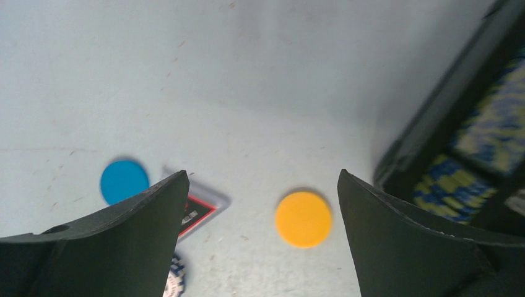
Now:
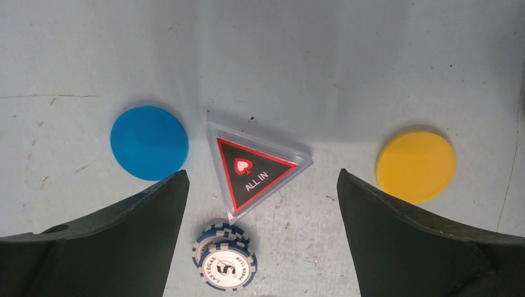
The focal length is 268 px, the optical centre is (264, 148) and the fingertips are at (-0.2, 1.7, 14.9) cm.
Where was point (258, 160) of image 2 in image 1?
[191, 202]
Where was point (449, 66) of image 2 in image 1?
[321, 148]
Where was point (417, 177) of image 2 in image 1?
[305, 227]
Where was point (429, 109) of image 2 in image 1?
[311, 176]
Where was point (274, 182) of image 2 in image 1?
[200, 219]
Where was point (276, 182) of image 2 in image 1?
[202, 220]
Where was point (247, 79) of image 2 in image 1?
[190, 148]
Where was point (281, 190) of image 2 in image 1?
[207, 227]
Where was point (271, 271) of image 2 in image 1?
[198, 296]
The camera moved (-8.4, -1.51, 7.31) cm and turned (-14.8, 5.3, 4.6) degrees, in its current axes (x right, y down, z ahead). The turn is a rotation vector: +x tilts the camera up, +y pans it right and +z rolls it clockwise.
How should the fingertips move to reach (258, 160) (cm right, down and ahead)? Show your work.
In image 1: (191, 202)
Lens distortion: small
Without the rotation = (191, 202) rotated by (14.8, -5.3, -4.6) degrees = (167, 139)
Parallax in x = 167 - 258 = -91 px
Pixels from centre = 167 - 264 = -97 px
Depth = (focal length · move right - pixels from centre · move ahead) / parallax = (268 · (-8.4) - (-97) · 7.31) / (-91) = (-2251.2 - (-709.07)) / (-91) = -1542.13 / (-91) = 16.9 cm
Right of the camera = (x - centre x) · depth / focal length = (258 - 264) · 16.9 / 268 = -0.4 cm
Down from the camera = (y - centre y) · depth / focal length = (160 - 148) · 16.9 / 268 = 0.8 cm
From the fingertips = (right, down, depth) - fingertips = (-0.4, 0.8, 16.9) - (-0.2, 1.7, 14.9) = (-0.2, -0.9, 2.0) cm
Between the fingers? no
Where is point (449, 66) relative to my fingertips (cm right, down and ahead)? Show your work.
In image 1: (321, 148)
Lens distortion: small
Without the rotation = (321, 148) rotated by (14.8, -5.3, -4.6) degrees = (294, 74)
Parallax in x = 294 - 449 = -155 px
Pixels from centre = 294 - 264 = 30 px
Depth = (focal length · move right - pixels from centre · move ahead) / parallax = (268 · (-8.4) - 30 · 7.31) / (-155) = (-2251.2 - 219.3) / (-155) = -2470.5 / (-155) = 15.9 cm
Right of the camera = (x - centre x) · depth / focal length = (449 - 264) · 15.9 / 268 = 11.0 cm
Down from the camera = (y - centre y) · depth / focal length = (66 - 148) · 15.9 / 268 = -4.9 cm
From the fingertips = (right, down, depth) - fingertips = (11.0, -4.9, 15.9) - (-0.2, 1.7, 14.9) = (11.2, -6.6, 1.0) cm
Between the fingers? no
